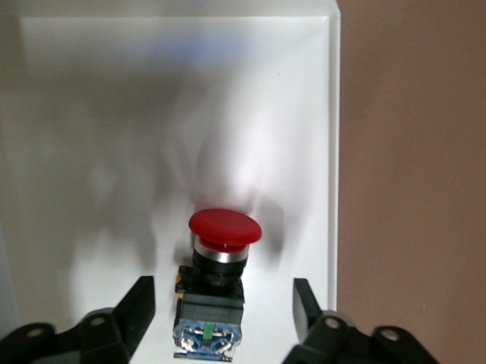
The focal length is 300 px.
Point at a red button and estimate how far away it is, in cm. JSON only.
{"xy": [225, 227], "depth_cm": 15.0}
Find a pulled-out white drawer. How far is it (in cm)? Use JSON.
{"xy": [113, 113], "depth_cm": 16.1}
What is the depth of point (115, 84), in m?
0.16
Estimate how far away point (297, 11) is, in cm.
15.9
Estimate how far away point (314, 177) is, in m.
0.18
